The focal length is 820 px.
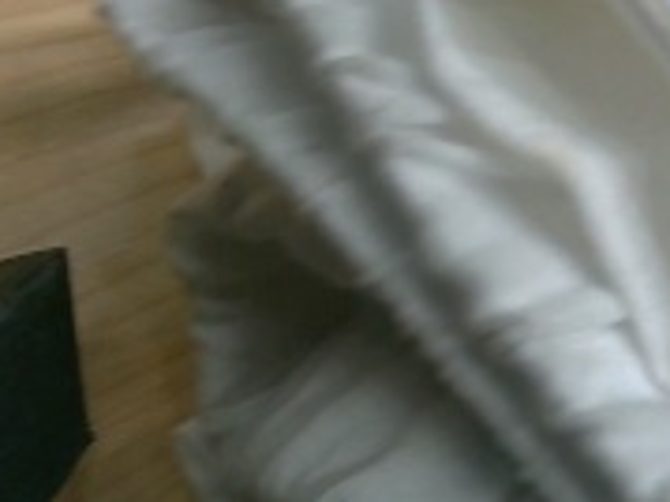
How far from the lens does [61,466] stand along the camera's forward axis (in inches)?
3.53

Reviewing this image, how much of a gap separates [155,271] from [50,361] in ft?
0.104

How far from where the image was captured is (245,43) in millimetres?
71

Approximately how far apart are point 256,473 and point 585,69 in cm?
5.1

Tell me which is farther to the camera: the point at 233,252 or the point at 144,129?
the point at 144,129

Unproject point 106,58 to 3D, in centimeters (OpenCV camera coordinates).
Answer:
(-3.4, -2.9, 12.4)

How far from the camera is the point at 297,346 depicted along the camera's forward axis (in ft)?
0.289

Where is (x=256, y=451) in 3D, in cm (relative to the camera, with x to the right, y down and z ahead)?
(-0.8, 2.0, 8.3)

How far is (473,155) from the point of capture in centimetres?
7.0

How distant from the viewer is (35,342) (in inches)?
3.07

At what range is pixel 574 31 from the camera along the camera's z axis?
7.6 cm

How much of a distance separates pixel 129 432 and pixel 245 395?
0.019m

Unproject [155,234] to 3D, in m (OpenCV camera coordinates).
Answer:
(-0.025, -0.002, 0.113)

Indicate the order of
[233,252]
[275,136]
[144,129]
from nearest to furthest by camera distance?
[275,136]
[233,252]
[144,129]

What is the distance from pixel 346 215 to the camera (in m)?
0.069

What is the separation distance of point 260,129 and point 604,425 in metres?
0.038

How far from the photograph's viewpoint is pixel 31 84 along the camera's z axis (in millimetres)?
117

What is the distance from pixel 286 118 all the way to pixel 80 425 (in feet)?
0.151

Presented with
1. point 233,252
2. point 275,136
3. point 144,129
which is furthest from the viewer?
point 144,129

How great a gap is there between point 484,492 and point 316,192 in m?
0.031

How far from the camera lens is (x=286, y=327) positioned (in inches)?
3.50

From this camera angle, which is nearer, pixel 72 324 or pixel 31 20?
pixel 72 324
